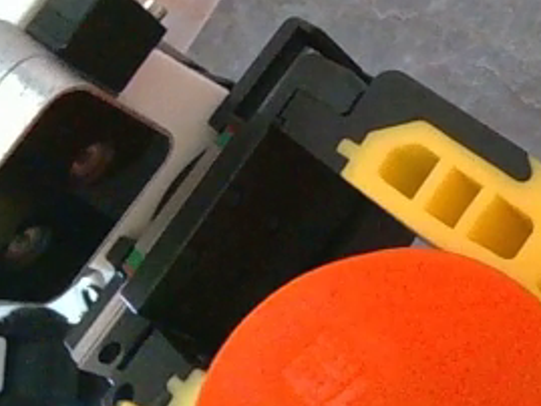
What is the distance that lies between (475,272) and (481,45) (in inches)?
17.05

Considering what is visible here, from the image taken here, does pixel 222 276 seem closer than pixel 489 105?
Yes

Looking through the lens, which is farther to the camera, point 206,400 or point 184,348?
point 184,348

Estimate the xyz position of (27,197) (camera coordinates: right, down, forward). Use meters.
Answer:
(-0.039, -0.001, 0.135)

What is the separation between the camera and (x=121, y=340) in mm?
185

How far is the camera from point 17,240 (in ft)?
0.458

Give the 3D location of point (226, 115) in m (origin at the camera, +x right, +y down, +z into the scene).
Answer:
(-0.010, -0.021, 0.187)

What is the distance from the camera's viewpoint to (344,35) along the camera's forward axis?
0.593 m

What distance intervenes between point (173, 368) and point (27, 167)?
0.060m

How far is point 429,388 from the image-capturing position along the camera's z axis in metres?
0.087

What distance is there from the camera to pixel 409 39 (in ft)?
1.778

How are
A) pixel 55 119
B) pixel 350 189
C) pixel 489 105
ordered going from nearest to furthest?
1. pixel 55 119
2. pixel 350 189
3. pixel 489 105

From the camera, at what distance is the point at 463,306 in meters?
0.087

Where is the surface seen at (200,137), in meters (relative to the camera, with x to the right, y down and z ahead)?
(-0.016, -0.016, 0.190)

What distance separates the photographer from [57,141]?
0.431 ft

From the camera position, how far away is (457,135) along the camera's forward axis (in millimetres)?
156

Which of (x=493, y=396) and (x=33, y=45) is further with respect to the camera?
(x=33, y=45)

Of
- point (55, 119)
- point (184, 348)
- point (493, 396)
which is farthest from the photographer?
point (184, 348)

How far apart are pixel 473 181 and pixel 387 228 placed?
54mm

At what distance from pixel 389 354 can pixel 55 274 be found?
84 mm

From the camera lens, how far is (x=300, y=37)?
187 millimetres

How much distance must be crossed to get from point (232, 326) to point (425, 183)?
0.066 meters
